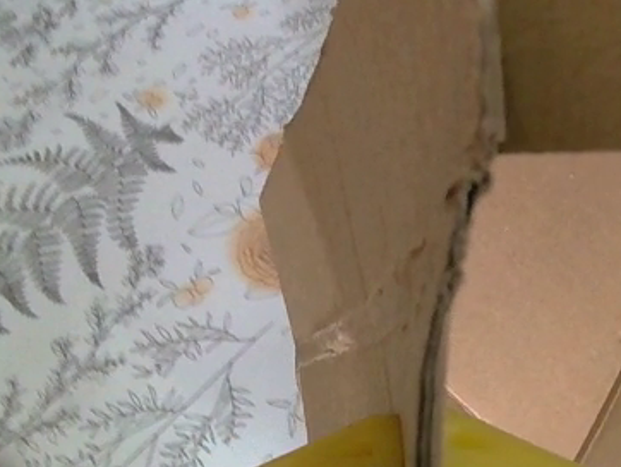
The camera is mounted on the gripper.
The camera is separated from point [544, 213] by 222 millimeters.
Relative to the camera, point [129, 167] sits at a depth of 356 millimeters.
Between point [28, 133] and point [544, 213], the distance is 281 millimeters.
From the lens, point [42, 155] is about 368 millimeters away.
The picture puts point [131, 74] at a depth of 388 millimeters.
